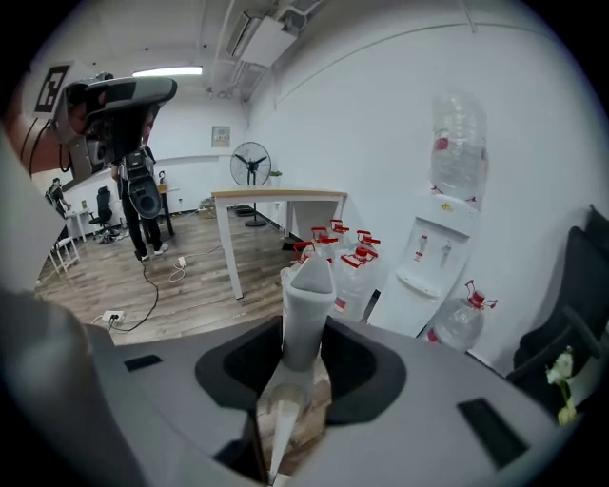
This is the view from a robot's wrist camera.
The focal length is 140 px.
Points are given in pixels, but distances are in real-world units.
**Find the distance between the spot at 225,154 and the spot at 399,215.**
Roughly 156.3 inches

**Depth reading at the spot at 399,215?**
Roughly 32.2 inches

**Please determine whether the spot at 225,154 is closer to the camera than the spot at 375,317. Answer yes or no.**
No

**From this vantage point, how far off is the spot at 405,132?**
Roughly 24.9 inches

